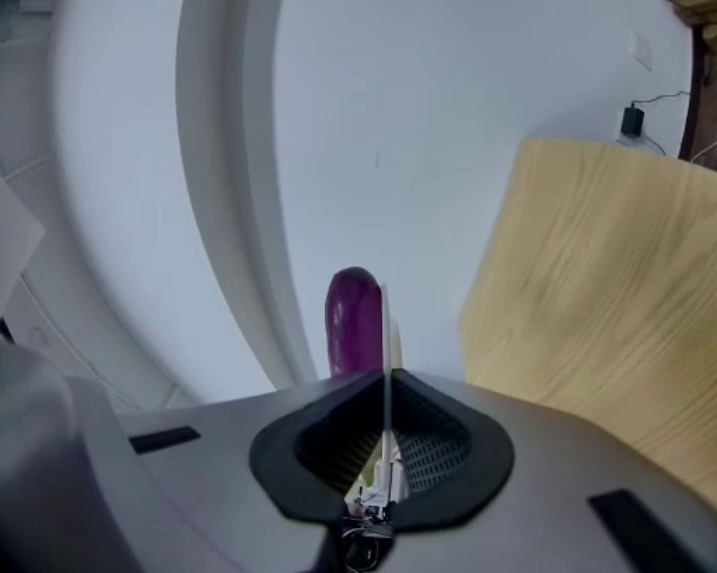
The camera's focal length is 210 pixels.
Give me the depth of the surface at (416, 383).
3.5 in
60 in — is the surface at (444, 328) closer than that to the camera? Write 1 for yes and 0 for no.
1
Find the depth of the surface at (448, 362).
34.9 in
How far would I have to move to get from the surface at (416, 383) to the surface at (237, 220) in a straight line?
29.0 in
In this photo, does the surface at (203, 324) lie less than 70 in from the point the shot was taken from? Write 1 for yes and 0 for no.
1
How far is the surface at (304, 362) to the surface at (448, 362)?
29.1 in
